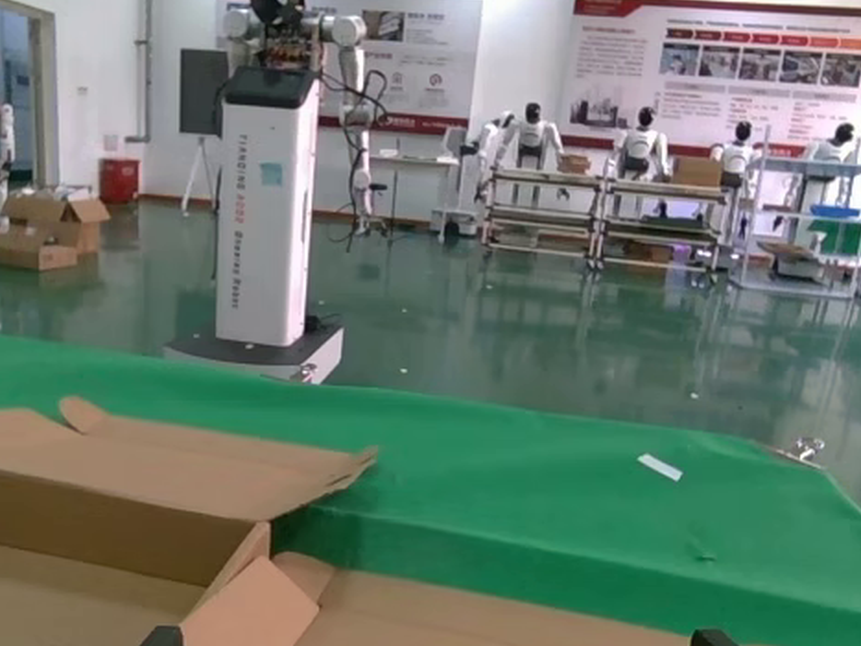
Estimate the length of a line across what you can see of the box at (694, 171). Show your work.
Real size: about 33.4 cm
Edges: (675, 169), (719, 174)
Size in the image = sqrt((719 - 675)^2 + (174 - 169)^2) = 44 px
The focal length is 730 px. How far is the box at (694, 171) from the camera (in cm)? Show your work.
Distance = focal length * real size / size in the image = 730 * 33.4 / 44 = 554.1 cm
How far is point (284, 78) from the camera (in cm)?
250.6
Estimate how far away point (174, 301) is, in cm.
417.3
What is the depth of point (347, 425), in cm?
72.4
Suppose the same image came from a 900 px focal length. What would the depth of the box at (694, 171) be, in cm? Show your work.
Distance = focal length * real size / size in the image = 900 * 33.4 / 44 = 683.2 cm
